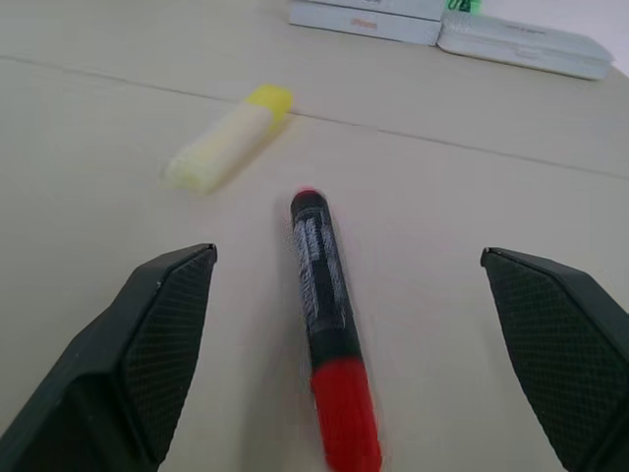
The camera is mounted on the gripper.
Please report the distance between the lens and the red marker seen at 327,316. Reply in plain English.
About 13.9 cm from the camera.
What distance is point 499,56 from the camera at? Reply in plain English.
Estimated at 44.3 cm.
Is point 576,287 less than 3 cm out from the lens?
no
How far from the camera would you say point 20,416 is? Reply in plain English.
Around 5.2 cm.
